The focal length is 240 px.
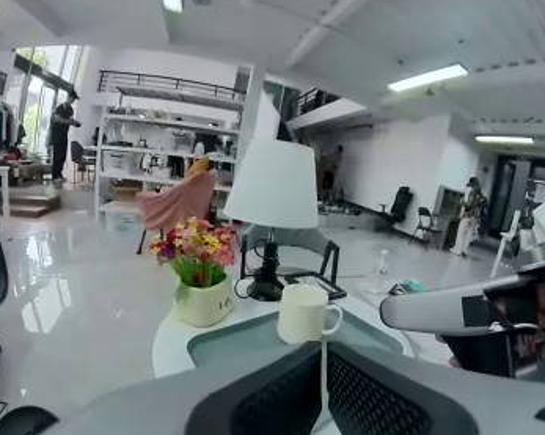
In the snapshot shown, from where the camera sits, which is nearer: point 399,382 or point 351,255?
point 399,382

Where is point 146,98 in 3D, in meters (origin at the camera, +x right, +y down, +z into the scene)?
(-1.981, -1.815, 3.389)

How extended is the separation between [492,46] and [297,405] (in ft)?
11.288

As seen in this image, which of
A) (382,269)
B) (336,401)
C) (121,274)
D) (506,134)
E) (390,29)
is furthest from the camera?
(506,134)

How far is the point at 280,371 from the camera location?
0.078 meters

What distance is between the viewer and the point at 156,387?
6.8cm

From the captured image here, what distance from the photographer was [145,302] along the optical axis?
154.8cm

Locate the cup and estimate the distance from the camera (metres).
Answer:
(307,314), 0.369 metres

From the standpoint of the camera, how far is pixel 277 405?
71mm

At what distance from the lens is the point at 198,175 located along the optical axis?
85.16 inches

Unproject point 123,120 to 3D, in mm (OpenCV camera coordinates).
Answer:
(-2078, -1319, 3010)

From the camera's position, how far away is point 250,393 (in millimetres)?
64

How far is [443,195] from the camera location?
3933 mm

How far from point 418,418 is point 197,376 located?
7.3 cm

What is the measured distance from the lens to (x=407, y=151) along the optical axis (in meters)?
4.471

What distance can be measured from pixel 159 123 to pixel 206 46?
143.6 centimetres

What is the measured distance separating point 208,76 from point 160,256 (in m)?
4.699

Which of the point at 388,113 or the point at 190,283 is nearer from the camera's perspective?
the point at 190,283
